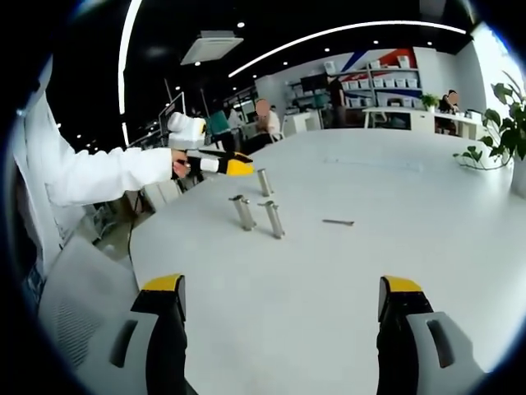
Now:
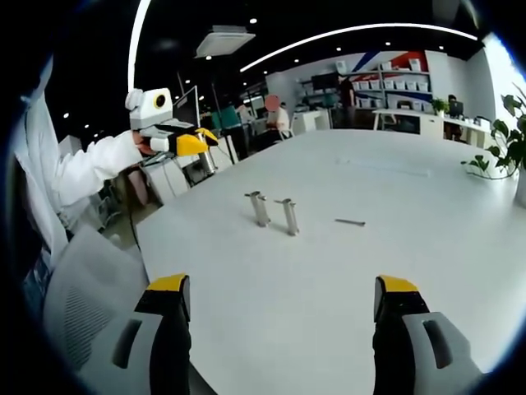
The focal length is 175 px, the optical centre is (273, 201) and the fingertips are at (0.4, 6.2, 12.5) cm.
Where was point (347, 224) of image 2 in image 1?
[335, 224]
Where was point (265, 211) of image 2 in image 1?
[249, 215]
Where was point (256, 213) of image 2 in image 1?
[241, 217]
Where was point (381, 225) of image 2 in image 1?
[370, 222]
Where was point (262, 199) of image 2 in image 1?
[246, 203]
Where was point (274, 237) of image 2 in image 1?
[260, 240]
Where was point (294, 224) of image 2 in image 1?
[279, 226]
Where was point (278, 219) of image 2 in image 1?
[263, 222]
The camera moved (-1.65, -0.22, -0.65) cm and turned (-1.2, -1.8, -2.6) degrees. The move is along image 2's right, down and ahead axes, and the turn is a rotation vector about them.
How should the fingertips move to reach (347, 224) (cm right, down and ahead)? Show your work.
Match in image 1: (335, 224)
Lens distortion: small
With the camera's turn undone = (335, 224) rotated by (1.2, 1.8, 2.6) degrees = (340, 223)
Shift in x = 340 - 347 = -7 px, too small to triangulate
Depth by eye ≈ 27.1 cm
Right of the camera ≈ 12.2 cm
Down from the camera ≈ 3.8 cm
Offset = (right, down, depth) - fingertips = (12.2, 3.8, 27.1) - (0.4, 6.2, 12.5) = (11.8, -2.4, 14.6) cm
Between the fingers? no
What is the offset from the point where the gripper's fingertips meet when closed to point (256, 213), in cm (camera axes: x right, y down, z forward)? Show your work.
Match in image 1: (241, 217)
Lens distortion: small
With the camera's turn undone = (241, 217) rotated by (1.2, 1.8, 2.6) degrees = (246, 212)
Shift in x = 246 - 256 = -10 px
Pixels from centre = 246 - 273 = -27 px
Depth = (focal length × move right - pixels from centre × move ahead) / shift = (175 × (-1.65) - (-27) × (-0.65)) / (-10) = (-288.75 - 17.55) / (-10) = -306.3 / (-10) = 30.6 cm
Right of the camera = (x - centre x) × depth / focal length = (256 - 273) × 30.6 / 175 = -3.0 cm
Down from the camera = (y - centre y) × depth / focal length = (213 - 201) × 30.6 / 175 = 2.1 cm
Offset = (right, down, depth) - fingertips = (-3.0, 2.1, 30.6) - (0.4, 6.2, 12.5) = (-3.4, -4.1, 18.1) cm
Between the fingers? no
